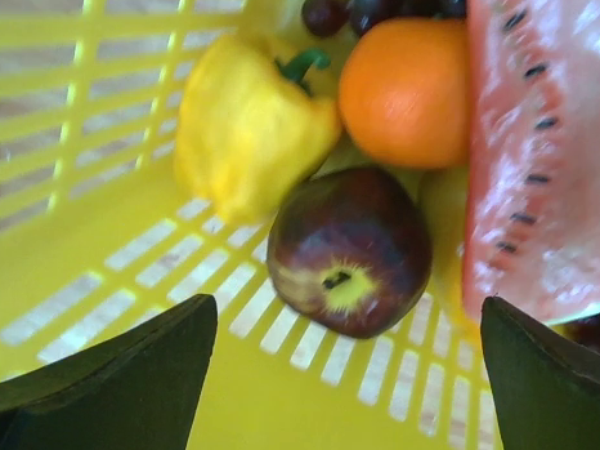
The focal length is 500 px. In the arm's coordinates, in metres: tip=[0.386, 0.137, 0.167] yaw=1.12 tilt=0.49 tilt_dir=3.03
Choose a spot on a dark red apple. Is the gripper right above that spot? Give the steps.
Dark red apple: at (350, 249)
Going straight down, the gripper lands at: (373, 243)
Gap right in the image ≈ -0.008 m
Gap up in the image ≈ -0.003 m
Image right, in the arm's axes = (cos(yaw), sin(yaw)) = (cos(1.12), sin(1.12)) = (0.436, 0.900)
Image up, in the arm's axes = (-sin(yaw), cos(yaw)) = (-0.900, 0.436)
Move = gap right * image right + gap up * image up = -0.008 * (0.436, 0.900) + (-0.003) * (-0.900, 0.436) = (-0.001, -0.009) m
New position = tip + move = (0.386, 0.137) + (-0.001, -0.009) = (0.385, 0.128) m
Length of the move = sqrt((-0.001)^2 + (-0.009)^2) = 0.009 m
Lined up (within 0.02 m)? 0.009 < 0.02, so yes
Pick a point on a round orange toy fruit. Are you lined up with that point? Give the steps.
Round orange toy fruit: at (404, 78)
Going straight down, the gripper lands at: (373, 243)
Gap right in the image ≈ 0.008 m
Gap up in the image ≈ 0.059 m
Image right, in the arm's axes = (cos(yaw), sin(yaw)) = (cos(1.12), sin(1.12)) = (0.436, 0.900)
Image up, in the arm's axes = (-sin(yaw), cos(yaw)) = (-0.900, 0.436)
Move = gap right * image right + gap up * image up = 0.008 * (0.436, 0.900) + 0.059 * (-0.900, 0.436) = (-0.050, 0.033) m
New position = tip + move = (0.386, 0.137) + (-0.050, 0.033) = (0.336, 0.170) m
Length of the move = sqrt((-0.050)^2 + 0.033^2) = 0.060 m
Lined up (within 0.02 m)? 0.060 >= 0.02, so no
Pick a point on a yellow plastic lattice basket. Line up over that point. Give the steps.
Yellow plastic lattice basket: at (334, 445)
Going straight down, the gripper lands at: (373, 243)
Gap right in the image ≈ -0.009 m
Gap up in the image ≈ -0.071 m
Image right, in the arm's axes = (cos(yaw), sin(yaw)) = (cos(1.12), sin(1.12)) = (0.436, 0.900)
Image up, in the arm's axes = (-sin(yaw), cos(yaw)) = (-0.900, 0.436)
Move = gap right * image right + gap up * image up = -0.009 * (0.436, 0.900) + (-0.071) * (-0.900, 0.436) = (0.060, -0.039) m
New position = tip + move = (0.386, 0.137) + (0.060, -0.039) = (0.446, 0.098) m
Length of the move = sqrt(0.060^2 + (-0.039)^2) = 0.072 m
Lined up before the move (within 0.02 m)? 0.072 >= 0.02, so no
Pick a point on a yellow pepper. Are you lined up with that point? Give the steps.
Yellow pepper: at (256, 130)
Going straight down, the gripper lands at: (373, 243)
Gap right in the image ≈ -0.053 m
Gap up in the image ≈ 0.036 m
Image right, in the arm's axes = (cos(yaw), sin(yaw)) = (cos(1.12), sin(1.12)) = (0.436, 0.900)
Image up, in the arm's axes = (-sin(yaw), cos(yaw)) = (-0.900, 0.436)
Move = gap right * image right + gap up * image up = -0.053 * (0.436, 0.900) + 0.036 * (-0.900, 0.436) = (-0.056, -0.032) m
New position = tip + move = (0.386, 0.137) + (-0.056, -0.032) = (0.330, 0.105) m
Length of the move = sqrt((-0.056)^2 + (-0.032)^2) = 0.064 m
Lined up (within 0.02 m)? 0.064 >= 0.02, so no
